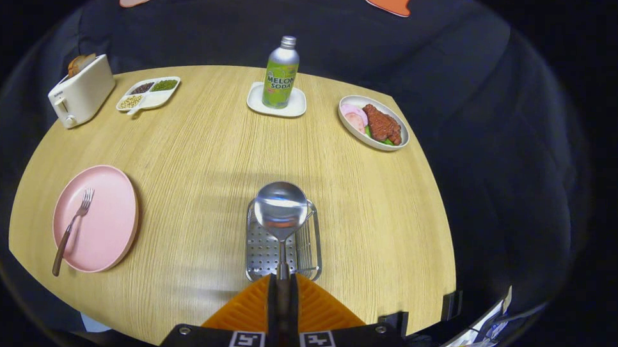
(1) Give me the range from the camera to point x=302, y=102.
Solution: 487 mm
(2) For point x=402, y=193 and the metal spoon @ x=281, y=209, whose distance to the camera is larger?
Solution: point x=402, y=193
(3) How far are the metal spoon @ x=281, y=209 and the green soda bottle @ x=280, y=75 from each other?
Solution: 326 mm
